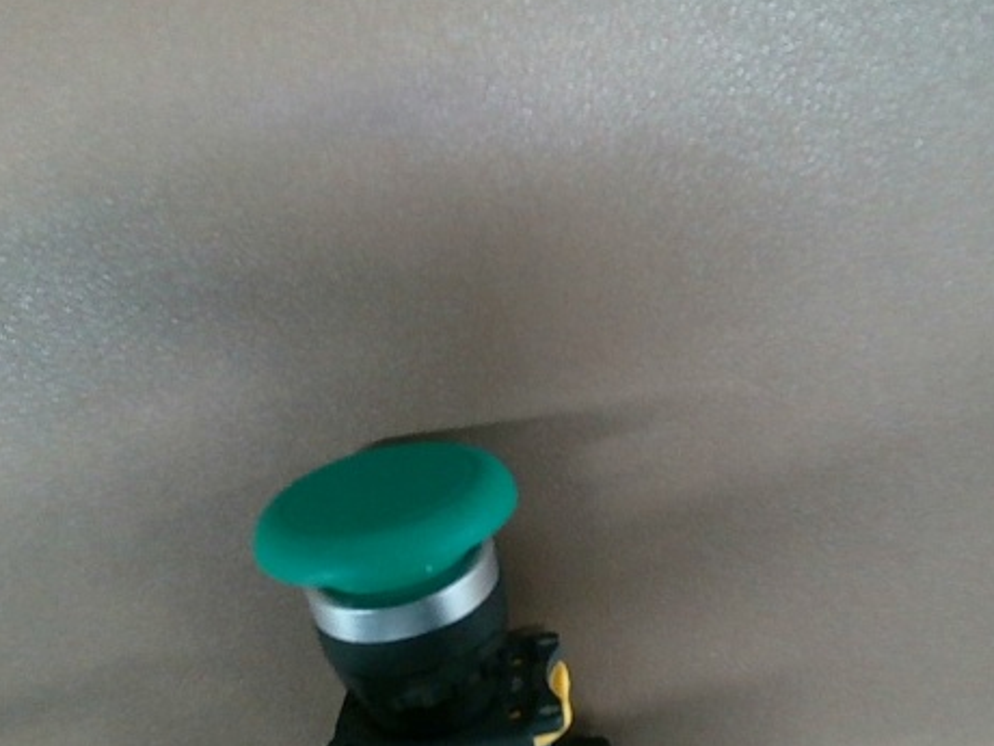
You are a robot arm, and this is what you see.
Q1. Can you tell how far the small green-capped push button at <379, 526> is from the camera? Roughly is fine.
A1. 12 cm.

